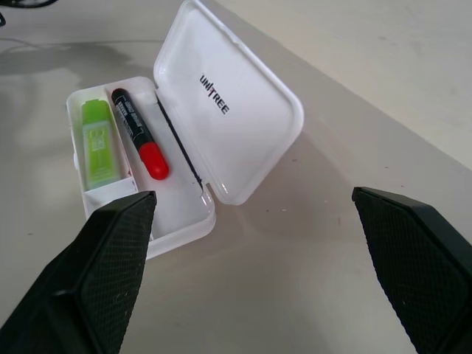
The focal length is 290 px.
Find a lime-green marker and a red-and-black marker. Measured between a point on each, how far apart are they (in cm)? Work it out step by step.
Lime-green marker: pixel (102, 171), depth ≈ 22.8 cm
Red-and-black marker: pixel (151, 155), depth ≈ 24.0 cm
Difference across the image ≈ 3.8 cm
Depth difference = 24.0 - 22.8 = 1.2 cm
Total distance = √(difference across the image² + depth difference²) = √(3.8² + 1.2²) = 4.0 cm
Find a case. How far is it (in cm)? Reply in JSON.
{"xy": [222, 117], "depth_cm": 22.2}
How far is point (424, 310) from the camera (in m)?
0.07
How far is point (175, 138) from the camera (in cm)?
27.0
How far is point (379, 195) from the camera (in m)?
0.09
